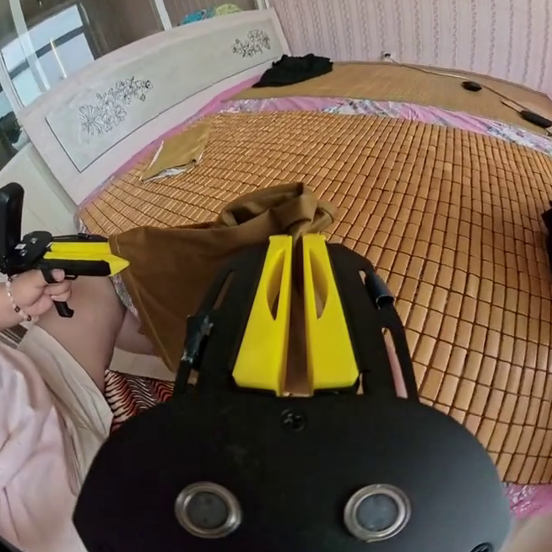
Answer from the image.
[INFO] spatial distance the surface at (462, 120) to the surface at (446, 125) (inches): 3.9
[INFO] range the surface at (478, 154) to the surface at (202, 35) (inches): 60.3
[INFO] depth reading for the surface at (446, 125) (inches): 20.0
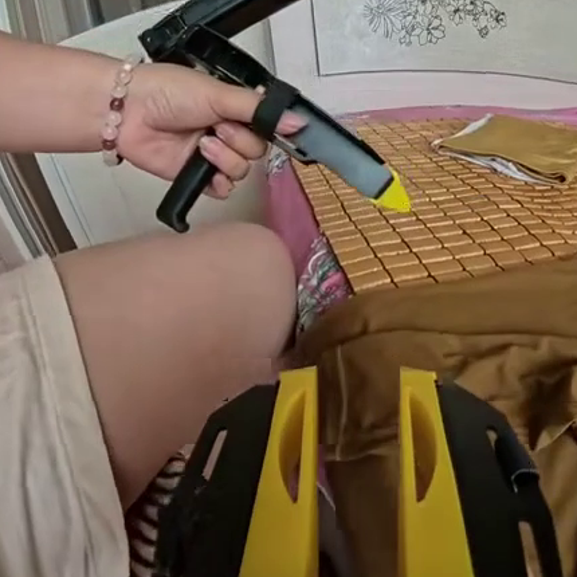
[INFO] spatial distance the surface at (454, 82) to the surface at (458, 314) (inches): 35.0
[INFO] range the surface at (427, 525) to the surface at (160, 360) (inches): 9.8
[INFO] depth reading for the surface at (154, 353) (inches): 10.7
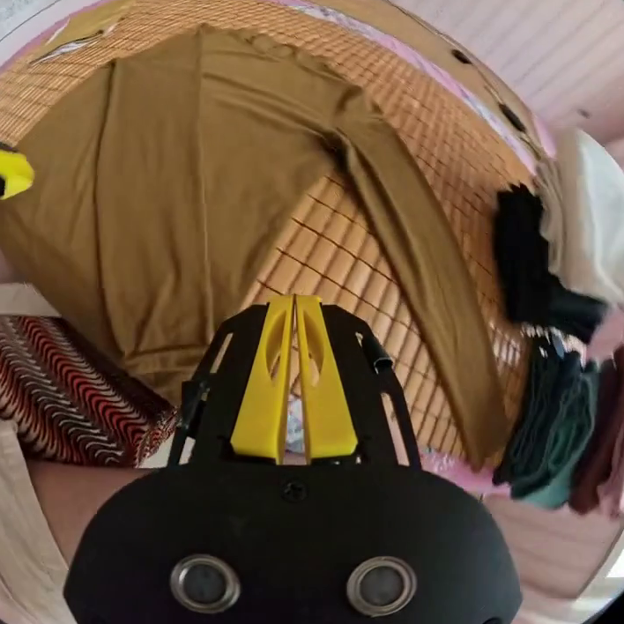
[INFO] spatial distance the surface at (517, 267) to the surface at (434, 190) (inches): 7.1
[INFO] range the surface at (479, 339) to the surface at (308, 129) (inches): 14.1
[INFO] depth reading for the surface at (434, 190) (inches): 12.6
